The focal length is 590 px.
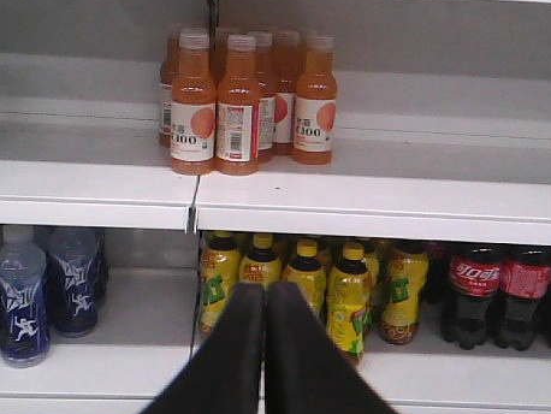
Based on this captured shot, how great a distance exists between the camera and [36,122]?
103.9cm

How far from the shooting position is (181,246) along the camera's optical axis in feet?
3.87

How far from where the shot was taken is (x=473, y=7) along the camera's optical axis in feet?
3.30

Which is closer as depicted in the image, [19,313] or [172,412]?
[172,412]

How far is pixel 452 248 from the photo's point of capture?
3.321ft

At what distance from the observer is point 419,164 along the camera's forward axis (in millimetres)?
975

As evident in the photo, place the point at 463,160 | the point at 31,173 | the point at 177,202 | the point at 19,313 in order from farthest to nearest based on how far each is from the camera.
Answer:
the point at 463,160 > the point at 19,313 > the point at 31,173 > the point at 177,202

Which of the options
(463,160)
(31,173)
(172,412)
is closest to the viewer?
(172,412)

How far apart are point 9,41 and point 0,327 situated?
1.552ft

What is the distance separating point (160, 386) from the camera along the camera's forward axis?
891mm

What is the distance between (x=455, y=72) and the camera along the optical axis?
3.464 ft

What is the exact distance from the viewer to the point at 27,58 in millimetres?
1009

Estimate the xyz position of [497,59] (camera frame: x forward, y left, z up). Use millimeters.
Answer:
(1050, -391, 260)

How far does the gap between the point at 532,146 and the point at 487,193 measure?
301 mm

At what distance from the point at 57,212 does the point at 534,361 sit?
78.8 centimetres

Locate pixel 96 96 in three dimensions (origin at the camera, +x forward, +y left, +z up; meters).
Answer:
(1.038, 0.315, 0.194)

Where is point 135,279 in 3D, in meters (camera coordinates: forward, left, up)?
(1.152, 0.270, -0.140)

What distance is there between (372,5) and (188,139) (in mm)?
418

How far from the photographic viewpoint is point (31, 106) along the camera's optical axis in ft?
3.39

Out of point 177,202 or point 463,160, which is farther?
point 463,160

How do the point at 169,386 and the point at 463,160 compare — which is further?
the point at 463,160

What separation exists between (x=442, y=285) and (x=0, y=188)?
74.7cm

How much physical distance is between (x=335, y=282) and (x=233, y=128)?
273 mm
